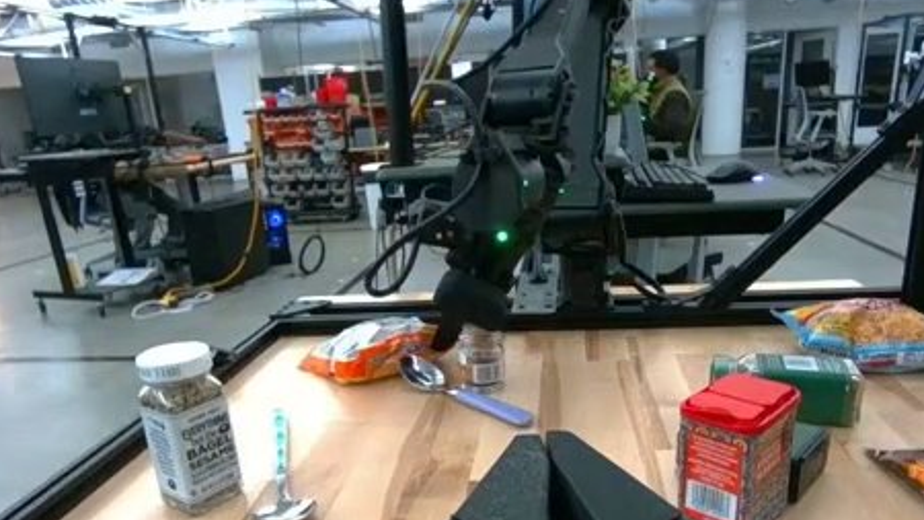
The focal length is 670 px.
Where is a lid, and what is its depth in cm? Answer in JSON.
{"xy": [175, 360], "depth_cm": 42.2}
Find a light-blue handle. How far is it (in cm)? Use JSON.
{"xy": [508, 412], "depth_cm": 55.7}
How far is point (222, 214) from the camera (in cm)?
449.6
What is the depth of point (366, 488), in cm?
46.5
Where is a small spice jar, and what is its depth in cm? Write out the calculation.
Pixel: (183, 405)
Edges: (167, 344), (208, 509)
Size in the image = sqrt((208 - 167)^2 + (509 - 344)^2) = 170 px
True size: about 11.5 cm
Distance = focal length * true size / size in the image = 670 * 11.5 / 170 = 45.3 cm
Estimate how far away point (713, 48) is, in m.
4.332
